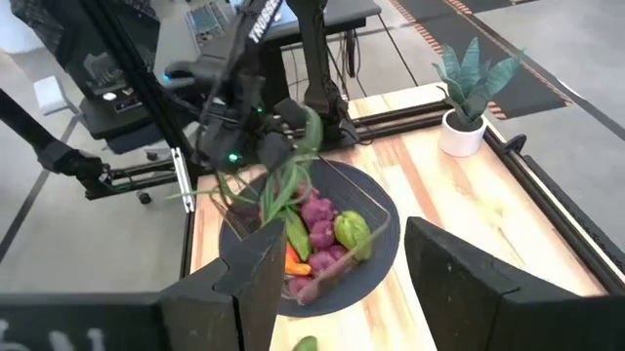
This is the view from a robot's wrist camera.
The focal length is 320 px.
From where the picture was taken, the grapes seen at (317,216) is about 57.7 cm away.
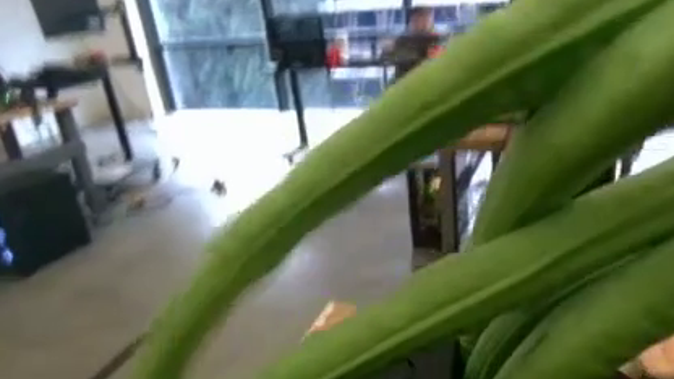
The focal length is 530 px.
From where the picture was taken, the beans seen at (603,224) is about 6.1 cm away.
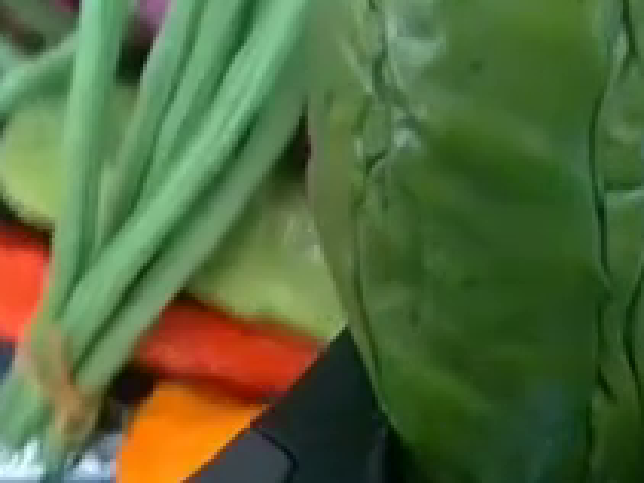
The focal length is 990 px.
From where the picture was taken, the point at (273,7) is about 16.8 cm away.
